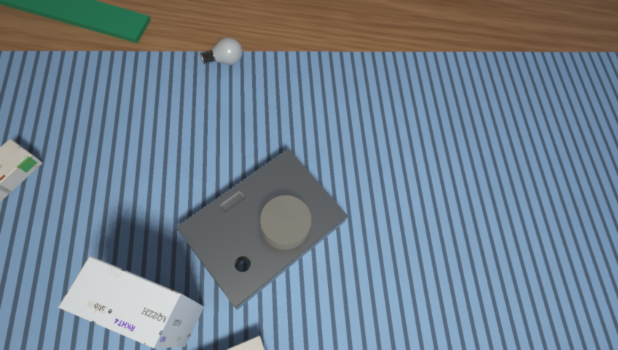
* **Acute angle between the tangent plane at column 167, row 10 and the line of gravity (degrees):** 90
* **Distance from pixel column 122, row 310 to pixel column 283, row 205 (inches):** 5
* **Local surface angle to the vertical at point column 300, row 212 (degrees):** 90
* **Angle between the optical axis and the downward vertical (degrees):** 23
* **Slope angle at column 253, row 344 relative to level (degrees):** 0
